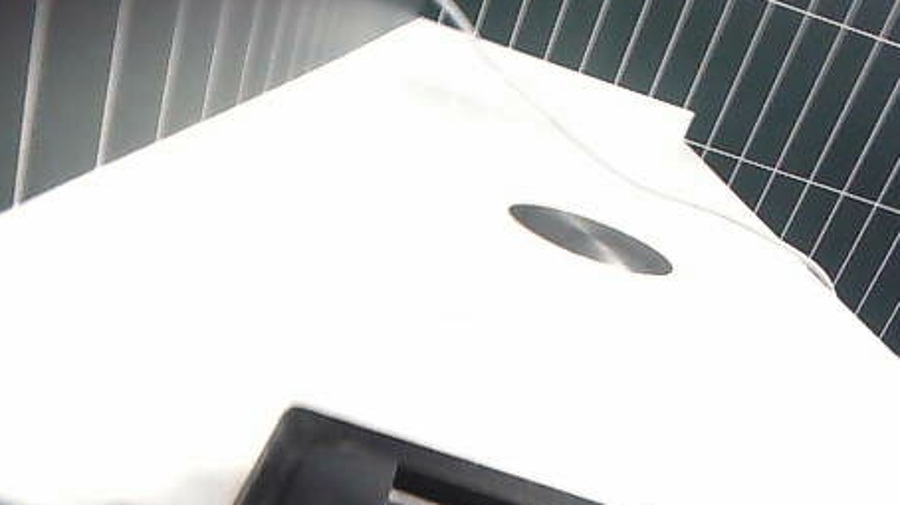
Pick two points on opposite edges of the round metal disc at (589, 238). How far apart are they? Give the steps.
Actual span ≈ 16.1 cm
Edges: (510, 212), (670, 265)
Apparent span = √((670 - 510)² + (265 - 212)²) = 169 px
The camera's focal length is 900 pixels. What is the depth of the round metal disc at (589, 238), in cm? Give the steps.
Depth = focal length × actual span / apparent span = 900 × 16.1 / 169 = 85.7 cm
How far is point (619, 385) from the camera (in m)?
0.553
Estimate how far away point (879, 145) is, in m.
1.802
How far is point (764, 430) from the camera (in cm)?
55.8
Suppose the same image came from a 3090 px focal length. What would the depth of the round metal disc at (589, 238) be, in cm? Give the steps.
Depth = focal length × actual span / apparent span = 3090 × 16.1 / 169 = 294.4 cm
